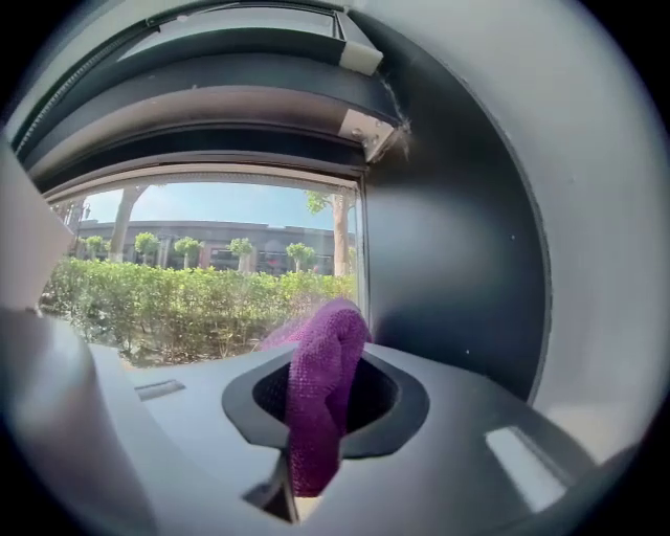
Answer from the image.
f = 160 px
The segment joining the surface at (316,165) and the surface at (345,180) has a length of 3.3 centimetres.
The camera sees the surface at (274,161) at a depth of 11.9 centimetres.
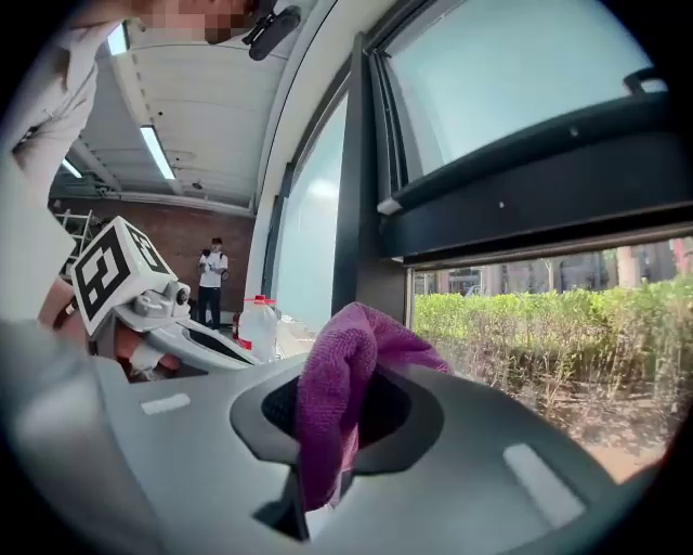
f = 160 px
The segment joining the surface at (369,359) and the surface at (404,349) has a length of 3.7 centimetres.
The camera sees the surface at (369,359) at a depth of 7.1 centimetres.
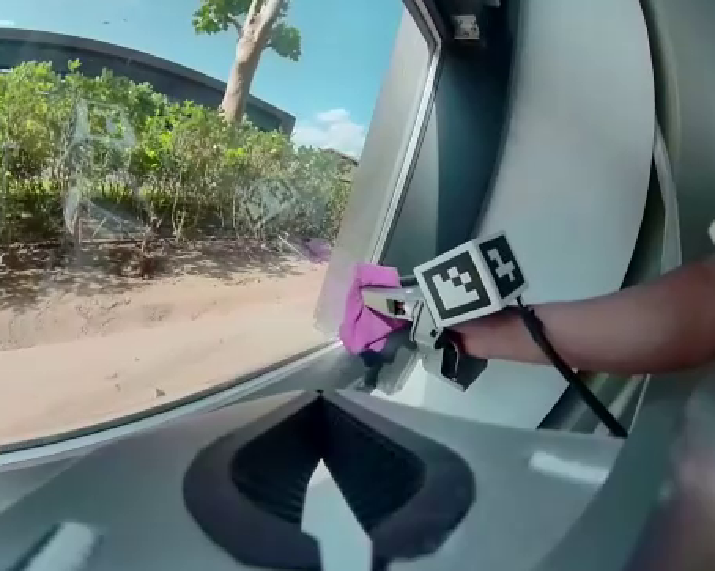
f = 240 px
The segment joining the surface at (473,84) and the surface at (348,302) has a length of 40.8 centimetres.
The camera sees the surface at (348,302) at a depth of 36.3 centimetres.
